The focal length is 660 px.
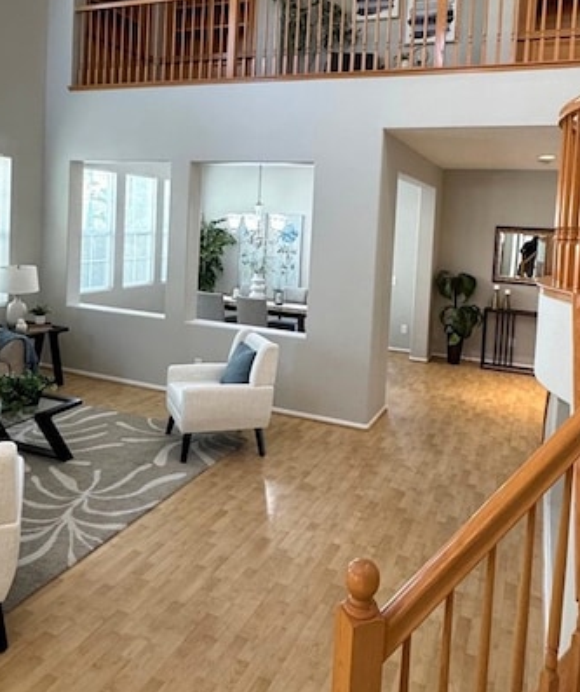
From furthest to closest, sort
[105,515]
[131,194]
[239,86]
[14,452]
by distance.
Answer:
[131,194]
[239,86]
[105,515]
[14,452]

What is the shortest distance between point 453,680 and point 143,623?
4.38 feet

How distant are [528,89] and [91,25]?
4732 millimetres

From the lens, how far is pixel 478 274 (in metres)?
9.02

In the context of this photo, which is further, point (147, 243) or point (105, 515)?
point (147, 243)

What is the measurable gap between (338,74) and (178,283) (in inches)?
99.0

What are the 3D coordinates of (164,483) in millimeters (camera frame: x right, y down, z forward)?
(-849, 925, 4449)

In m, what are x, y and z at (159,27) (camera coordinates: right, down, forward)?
(-1.56, -3.80, 7.72)

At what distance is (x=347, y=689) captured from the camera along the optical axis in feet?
4.19

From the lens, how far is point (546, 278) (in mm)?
3310

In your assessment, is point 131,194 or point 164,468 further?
point 131,194

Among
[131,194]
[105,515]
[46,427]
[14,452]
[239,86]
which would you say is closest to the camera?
[14,452]

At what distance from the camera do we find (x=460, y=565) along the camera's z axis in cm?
139

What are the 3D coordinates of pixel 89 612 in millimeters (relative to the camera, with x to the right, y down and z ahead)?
(-908, 1203, 2994)

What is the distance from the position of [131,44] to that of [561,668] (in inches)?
290

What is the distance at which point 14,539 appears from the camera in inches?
105

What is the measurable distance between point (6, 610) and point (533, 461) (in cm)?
253

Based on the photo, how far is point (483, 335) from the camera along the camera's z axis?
8955mm

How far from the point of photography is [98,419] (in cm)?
569

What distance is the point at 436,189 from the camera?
8.69m

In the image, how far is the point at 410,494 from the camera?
4.56 m

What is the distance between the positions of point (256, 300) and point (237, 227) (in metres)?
3.27

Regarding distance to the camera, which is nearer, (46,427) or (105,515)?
(105,515)
